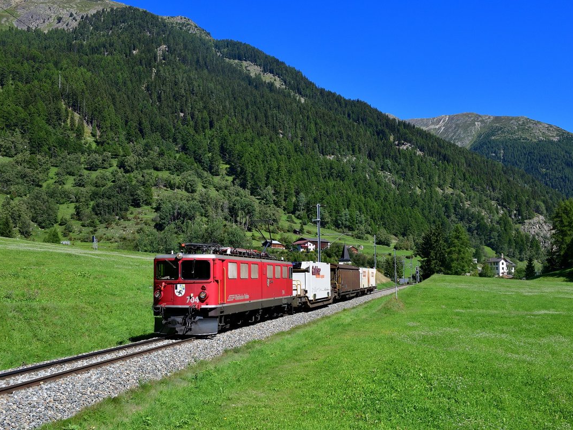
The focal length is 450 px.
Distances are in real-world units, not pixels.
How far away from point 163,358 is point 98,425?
22.3ft

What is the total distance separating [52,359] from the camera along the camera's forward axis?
17.4 m

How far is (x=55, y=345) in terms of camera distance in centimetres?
1896

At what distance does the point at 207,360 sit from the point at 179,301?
19.2 feet

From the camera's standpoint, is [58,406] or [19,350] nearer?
[58,406]

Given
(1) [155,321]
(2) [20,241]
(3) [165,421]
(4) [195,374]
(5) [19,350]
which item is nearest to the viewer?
(3) [165,421]

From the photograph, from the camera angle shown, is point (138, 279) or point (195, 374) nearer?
point (195, 374)

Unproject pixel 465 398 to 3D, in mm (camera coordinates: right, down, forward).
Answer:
(3991, 4096, 9942)

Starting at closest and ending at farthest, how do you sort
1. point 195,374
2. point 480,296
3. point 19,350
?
point 195,374
point 19,350
point 480,296

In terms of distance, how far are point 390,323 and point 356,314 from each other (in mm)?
7388

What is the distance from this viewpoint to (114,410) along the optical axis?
33.0 ft

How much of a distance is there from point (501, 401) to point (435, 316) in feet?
65.2

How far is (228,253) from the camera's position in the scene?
2384 centimetres

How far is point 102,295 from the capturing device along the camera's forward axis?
28.8m

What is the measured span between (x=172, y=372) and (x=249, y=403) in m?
4.82

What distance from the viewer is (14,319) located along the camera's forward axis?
1940 cm

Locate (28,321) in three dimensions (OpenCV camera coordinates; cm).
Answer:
(-1135, 468, 1982)

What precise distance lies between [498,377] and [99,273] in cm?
3094

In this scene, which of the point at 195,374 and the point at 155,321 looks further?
the point at 155,321

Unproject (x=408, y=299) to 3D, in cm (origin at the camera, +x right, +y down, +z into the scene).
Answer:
(1224, 842, 4459)

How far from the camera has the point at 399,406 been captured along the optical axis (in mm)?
9568

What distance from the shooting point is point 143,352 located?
54.7ft

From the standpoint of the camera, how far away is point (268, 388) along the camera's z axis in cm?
1192
